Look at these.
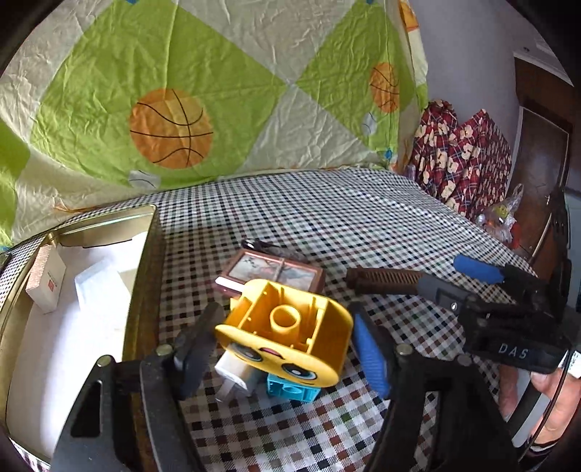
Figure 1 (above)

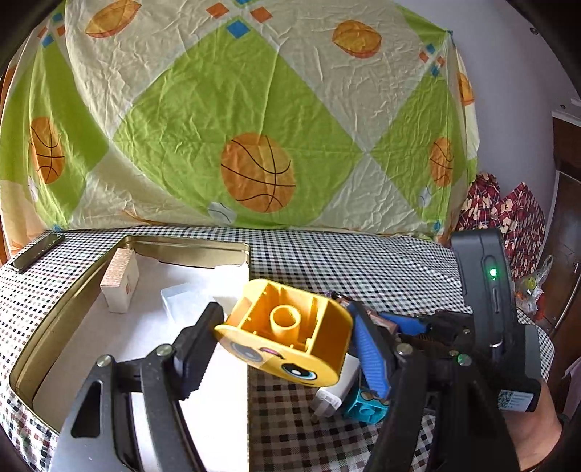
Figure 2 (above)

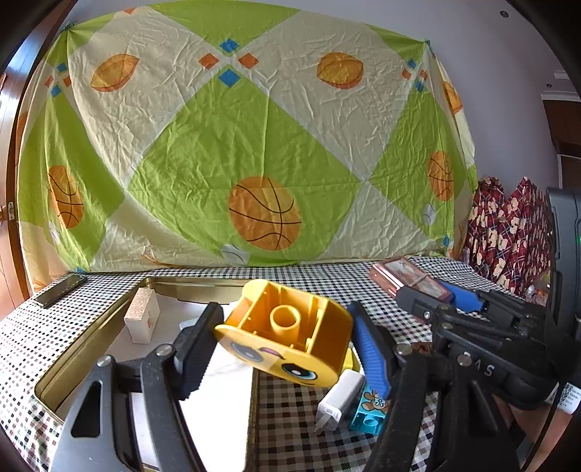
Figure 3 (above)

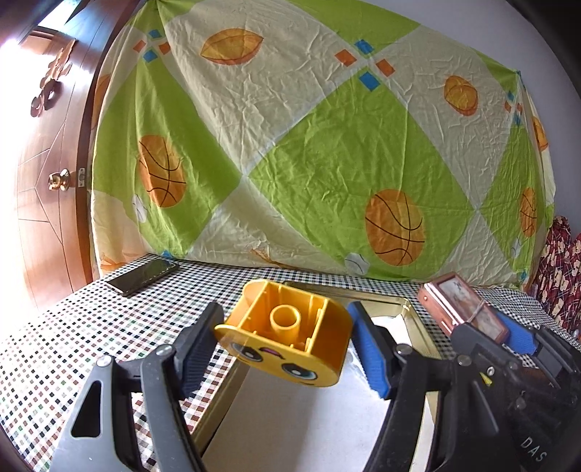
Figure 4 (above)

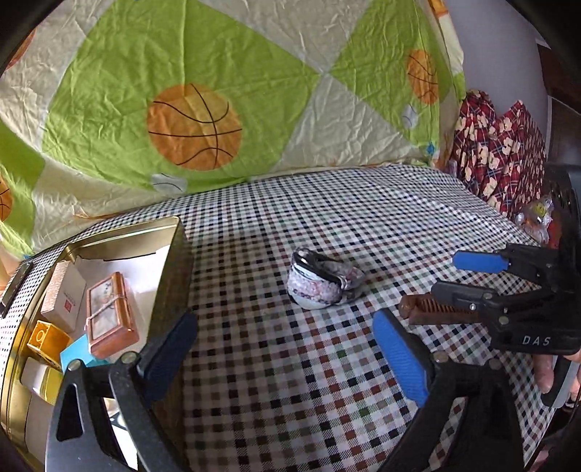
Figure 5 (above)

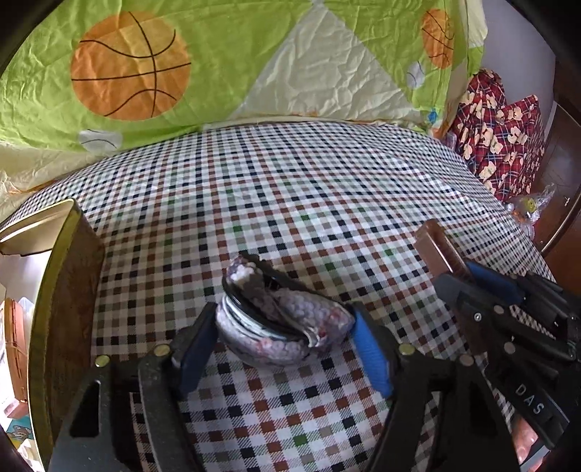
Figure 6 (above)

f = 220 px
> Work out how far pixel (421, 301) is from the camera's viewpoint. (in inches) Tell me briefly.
Approximately 5.4 inches.
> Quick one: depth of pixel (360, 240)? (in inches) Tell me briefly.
Somewhere near 6.7 inches.
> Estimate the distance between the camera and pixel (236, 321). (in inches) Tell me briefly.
Close to 3.6 inches.
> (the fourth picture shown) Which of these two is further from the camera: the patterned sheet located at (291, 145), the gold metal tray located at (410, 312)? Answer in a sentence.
It would be the patterned sheet.
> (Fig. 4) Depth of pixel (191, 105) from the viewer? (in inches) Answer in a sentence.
That's 15.0 inches.
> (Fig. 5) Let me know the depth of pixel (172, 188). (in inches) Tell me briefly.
14.2 inches.
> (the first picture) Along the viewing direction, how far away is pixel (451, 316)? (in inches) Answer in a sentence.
It's about 7.1 inches away.
